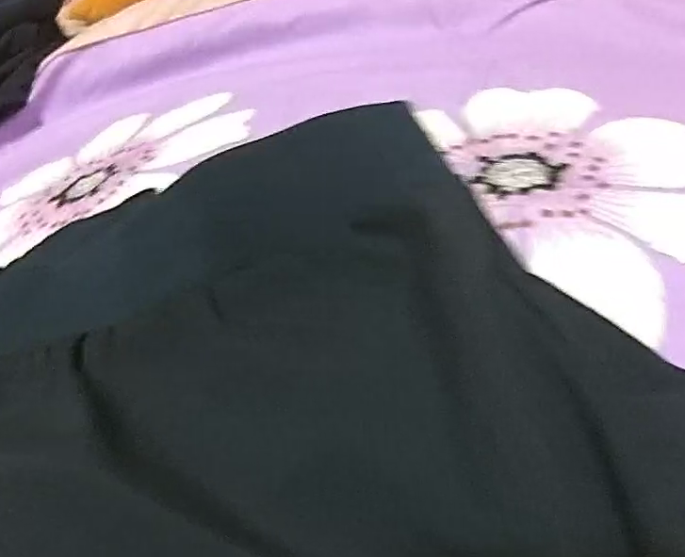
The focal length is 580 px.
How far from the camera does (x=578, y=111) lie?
343 millimetres

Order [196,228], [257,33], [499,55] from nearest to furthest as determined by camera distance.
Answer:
[196,228]
[499,55]
[257,33]

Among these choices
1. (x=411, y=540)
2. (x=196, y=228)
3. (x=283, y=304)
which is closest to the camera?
(x=411, y=540)

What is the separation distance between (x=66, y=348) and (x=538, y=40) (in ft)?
1.463

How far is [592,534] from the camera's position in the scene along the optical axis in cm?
11.0

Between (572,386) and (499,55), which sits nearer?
(572,386)

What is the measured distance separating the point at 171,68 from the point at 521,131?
14.99 inches

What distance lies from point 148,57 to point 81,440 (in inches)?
19.64

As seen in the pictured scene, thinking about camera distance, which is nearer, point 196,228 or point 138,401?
point 138,401

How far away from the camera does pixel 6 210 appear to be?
0.417 metres

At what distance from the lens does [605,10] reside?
47.8 cm

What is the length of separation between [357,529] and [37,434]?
0.112 m

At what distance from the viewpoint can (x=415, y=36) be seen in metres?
0.519

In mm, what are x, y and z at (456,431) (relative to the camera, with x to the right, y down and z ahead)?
(28, 37, 136)

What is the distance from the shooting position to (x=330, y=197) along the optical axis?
217mm

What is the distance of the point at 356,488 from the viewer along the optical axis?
0.131 meters

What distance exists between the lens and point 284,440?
0.480 feet

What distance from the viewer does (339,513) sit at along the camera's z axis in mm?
128

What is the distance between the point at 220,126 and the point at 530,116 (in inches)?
8.56

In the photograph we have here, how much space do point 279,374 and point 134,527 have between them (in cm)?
5.9

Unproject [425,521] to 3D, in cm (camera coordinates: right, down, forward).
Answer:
(1.8, 5.4, 12.1)

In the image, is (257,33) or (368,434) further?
(257,33)

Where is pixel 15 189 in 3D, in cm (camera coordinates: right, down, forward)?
(-28.2, -9.4, 44.8)
